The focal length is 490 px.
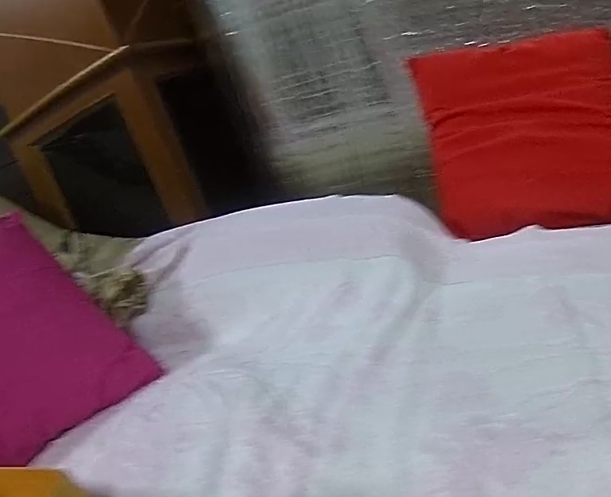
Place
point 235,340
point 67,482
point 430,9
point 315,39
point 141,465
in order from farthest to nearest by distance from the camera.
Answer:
point 315,39, point 430,9, point 235,340, point 141,465, point 67,482

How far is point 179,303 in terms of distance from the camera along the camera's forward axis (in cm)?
66.4

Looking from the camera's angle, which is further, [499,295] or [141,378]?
[141,378]

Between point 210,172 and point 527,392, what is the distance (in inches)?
32.39

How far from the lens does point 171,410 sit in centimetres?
46.8

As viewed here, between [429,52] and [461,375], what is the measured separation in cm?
72.1

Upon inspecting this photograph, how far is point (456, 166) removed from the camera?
0.783m

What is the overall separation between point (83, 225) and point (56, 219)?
0.080 meters

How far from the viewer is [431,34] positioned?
873 mm

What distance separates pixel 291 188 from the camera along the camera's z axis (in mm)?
1119

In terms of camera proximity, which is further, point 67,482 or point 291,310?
point 291,310

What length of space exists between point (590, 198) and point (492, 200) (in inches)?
6.31

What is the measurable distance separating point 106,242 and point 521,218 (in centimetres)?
76.7

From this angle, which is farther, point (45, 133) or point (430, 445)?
point (45, 133)

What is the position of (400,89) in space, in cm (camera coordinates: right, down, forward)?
(19.0, -33.2, 95.1)

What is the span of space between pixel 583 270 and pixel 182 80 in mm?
832

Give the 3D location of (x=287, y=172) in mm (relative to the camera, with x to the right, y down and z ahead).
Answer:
(-39, -174, 1112)

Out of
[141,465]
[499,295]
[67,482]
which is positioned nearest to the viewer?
[67,482]

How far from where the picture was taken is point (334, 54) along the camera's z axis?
37.72 inches

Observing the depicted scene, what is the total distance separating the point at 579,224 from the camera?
0.664 m

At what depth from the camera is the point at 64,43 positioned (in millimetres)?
873

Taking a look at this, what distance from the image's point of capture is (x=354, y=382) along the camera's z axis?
416mm

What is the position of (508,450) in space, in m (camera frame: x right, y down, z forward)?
(0.139, 0.124, 0.285)
